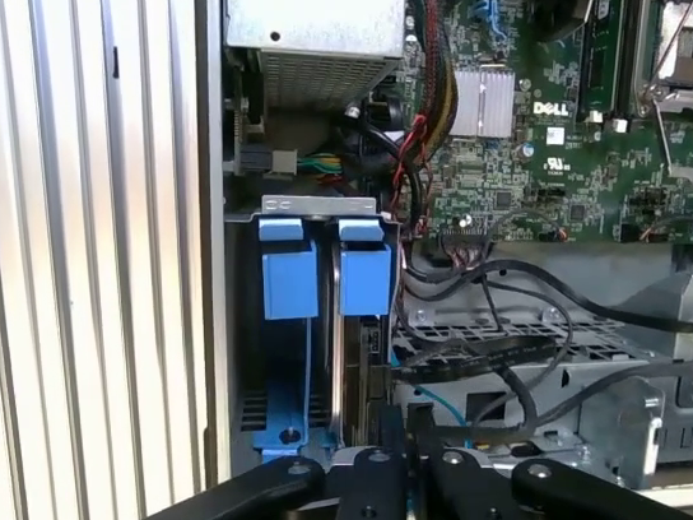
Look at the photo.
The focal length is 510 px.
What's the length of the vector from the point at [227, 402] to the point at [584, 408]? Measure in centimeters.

21.0 centimeters

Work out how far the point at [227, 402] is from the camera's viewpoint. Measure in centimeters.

Around 19.2 centimeters.

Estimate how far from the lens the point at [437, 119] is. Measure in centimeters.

The depth is 26.7 centimeters.

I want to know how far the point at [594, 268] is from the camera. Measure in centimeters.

Maybe 38.0 centimeters.

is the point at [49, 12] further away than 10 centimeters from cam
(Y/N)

Y.

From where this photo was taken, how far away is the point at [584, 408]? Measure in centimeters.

I'd estimate 28.7 centimeters.

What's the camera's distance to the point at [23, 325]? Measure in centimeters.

The camera is 32.7 centimeters from the point at [23, 325].

